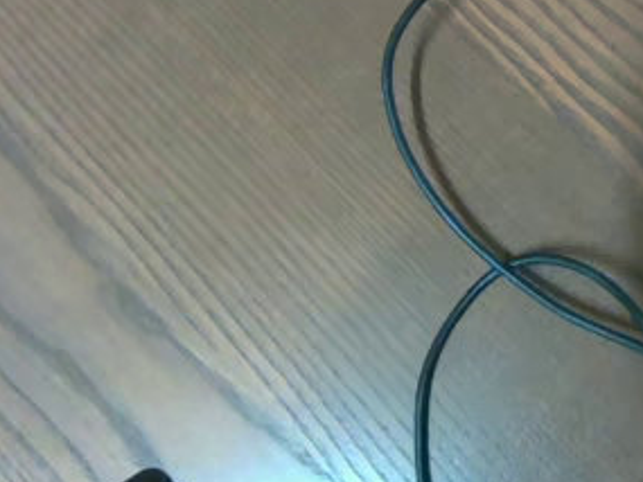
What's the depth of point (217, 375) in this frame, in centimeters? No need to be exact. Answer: 34 cm
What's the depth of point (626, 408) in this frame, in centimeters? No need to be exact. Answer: 28 cm
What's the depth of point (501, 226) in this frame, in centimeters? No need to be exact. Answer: 31 cm
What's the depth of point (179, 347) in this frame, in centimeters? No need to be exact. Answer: 35 cm
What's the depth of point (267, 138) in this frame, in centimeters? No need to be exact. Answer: 36 cm
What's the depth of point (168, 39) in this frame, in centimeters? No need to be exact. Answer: 38 cm
